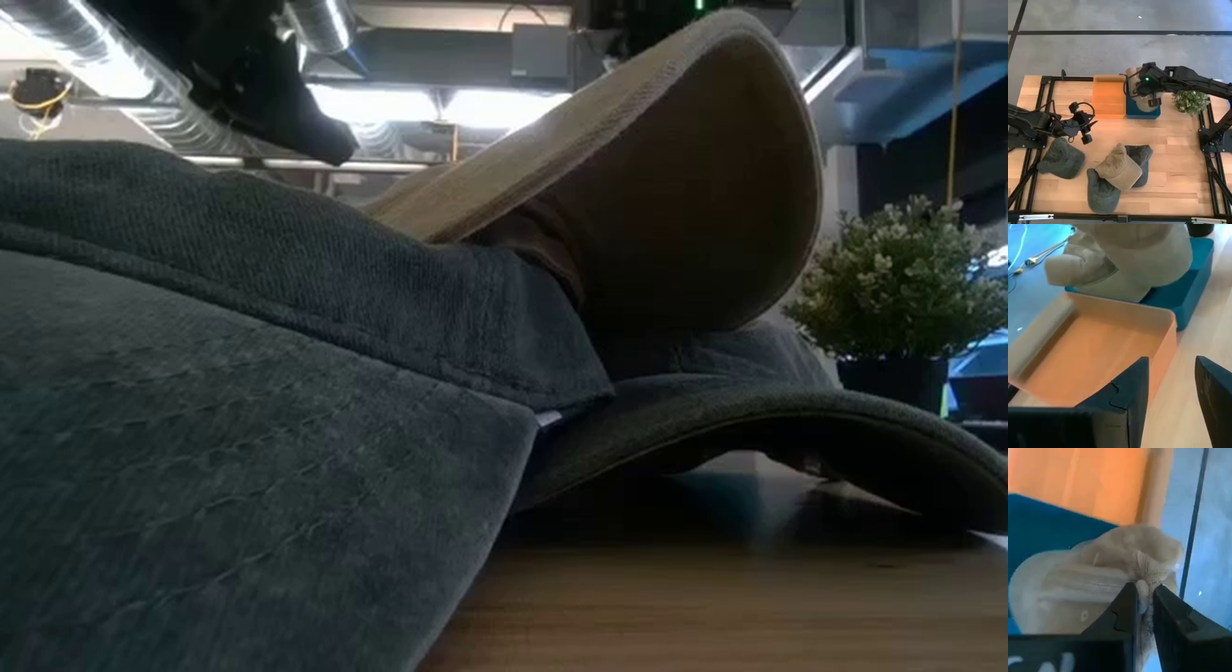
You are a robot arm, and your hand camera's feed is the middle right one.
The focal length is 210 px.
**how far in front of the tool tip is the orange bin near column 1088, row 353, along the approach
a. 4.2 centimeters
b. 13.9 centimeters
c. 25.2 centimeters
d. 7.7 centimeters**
c.

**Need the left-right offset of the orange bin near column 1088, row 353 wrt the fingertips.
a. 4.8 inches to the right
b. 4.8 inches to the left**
b.

